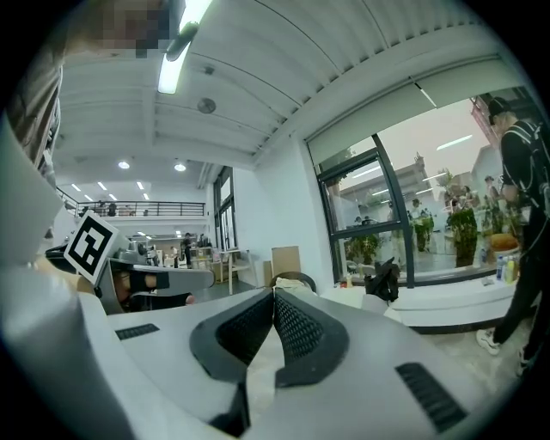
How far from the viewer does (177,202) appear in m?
4.72

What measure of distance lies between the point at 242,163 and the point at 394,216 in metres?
2.52

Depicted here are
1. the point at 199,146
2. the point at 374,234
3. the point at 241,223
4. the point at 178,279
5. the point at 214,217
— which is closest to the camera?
the point at 178,279

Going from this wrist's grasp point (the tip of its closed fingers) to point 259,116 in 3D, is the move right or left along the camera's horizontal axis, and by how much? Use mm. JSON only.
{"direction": "left", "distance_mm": 241}

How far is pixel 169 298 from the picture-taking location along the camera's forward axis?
0.356 ft

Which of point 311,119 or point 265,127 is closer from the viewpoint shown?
point 311,119

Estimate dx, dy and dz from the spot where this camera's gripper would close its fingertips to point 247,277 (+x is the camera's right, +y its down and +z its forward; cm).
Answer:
(-58.0, 105.9, 243.0)

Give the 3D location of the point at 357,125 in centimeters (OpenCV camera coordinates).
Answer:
(100.9, -123.2, 123.3)

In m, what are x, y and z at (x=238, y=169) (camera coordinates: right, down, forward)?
(-1.062, -1.510, 3.407)

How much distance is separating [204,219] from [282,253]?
4.63m

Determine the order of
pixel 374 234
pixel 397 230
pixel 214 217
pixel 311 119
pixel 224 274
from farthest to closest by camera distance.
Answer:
pixel 214 217 → pixel 224 274 → pixel 311 119 → pixel 374 234 → pixel 397 230

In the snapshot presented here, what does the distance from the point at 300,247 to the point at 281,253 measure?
16.10 inches

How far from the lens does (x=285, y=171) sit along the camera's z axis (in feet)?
6.41

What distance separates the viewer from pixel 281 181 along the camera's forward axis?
2.04m

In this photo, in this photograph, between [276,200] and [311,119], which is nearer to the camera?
[311,119]

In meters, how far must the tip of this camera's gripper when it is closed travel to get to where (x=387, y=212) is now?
1.64

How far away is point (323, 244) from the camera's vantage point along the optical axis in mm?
1574

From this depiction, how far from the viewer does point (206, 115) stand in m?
1.40

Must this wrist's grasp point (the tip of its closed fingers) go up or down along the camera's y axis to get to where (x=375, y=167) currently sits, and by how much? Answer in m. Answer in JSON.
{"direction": "up", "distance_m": 0.711}

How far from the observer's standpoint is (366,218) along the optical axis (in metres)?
1.36

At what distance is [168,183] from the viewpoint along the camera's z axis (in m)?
4.59

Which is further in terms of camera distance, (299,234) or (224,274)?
(224,274)

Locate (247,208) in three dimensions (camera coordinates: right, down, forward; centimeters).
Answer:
(-68.4, -35.1, 297.1)

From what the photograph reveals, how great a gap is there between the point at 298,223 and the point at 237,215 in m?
2.11

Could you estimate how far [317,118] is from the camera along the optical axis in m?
1.47

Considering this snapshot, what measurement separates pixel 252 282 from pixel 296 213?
1.61 m

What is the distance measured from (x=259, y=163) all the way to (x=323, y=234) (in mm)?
1907
